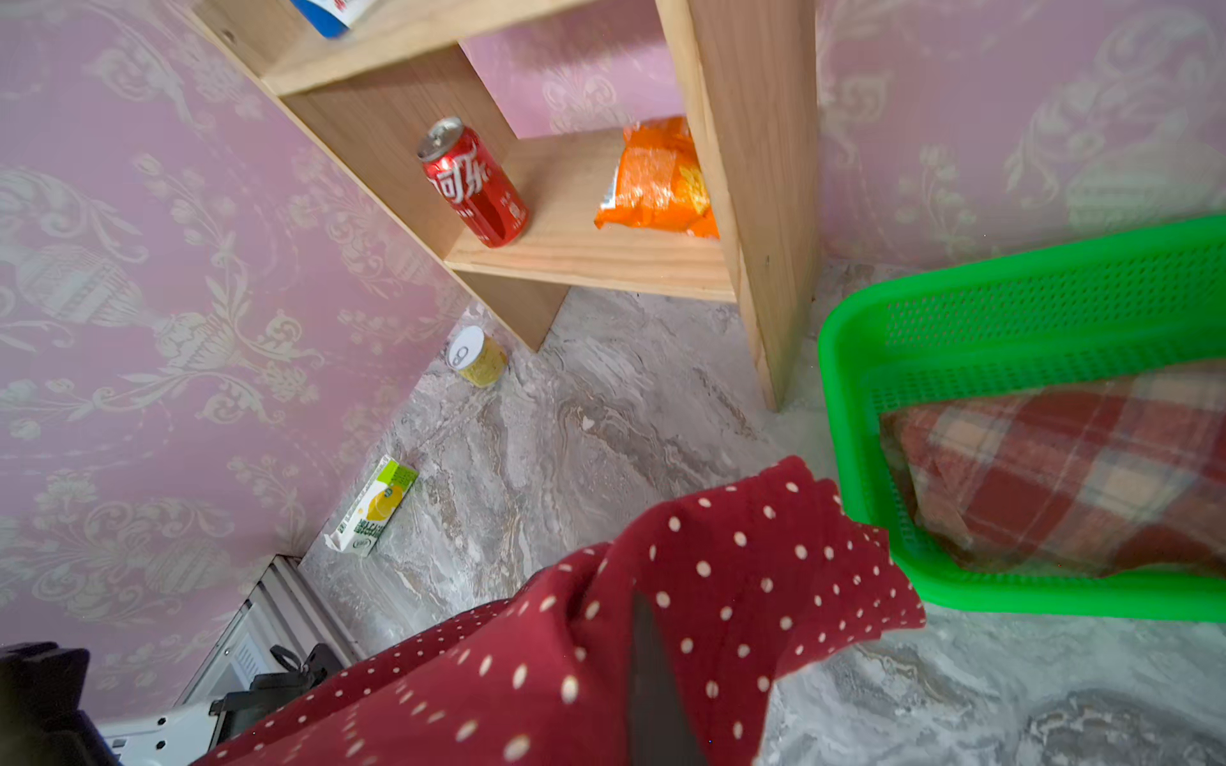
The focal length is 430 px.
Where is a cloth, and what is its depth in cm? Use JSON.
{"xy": [1062, 480], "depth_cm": 31.4}
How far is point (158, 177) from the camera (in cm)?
52.1
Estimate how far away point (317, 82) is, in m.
0.339
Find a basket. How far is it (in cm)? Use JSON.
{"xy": [1108, 307], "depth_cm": 38.3}
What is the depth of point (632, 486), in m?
0.535
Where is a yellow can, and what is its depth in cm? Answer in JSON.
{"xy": [474, 355], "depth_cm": 66.9}
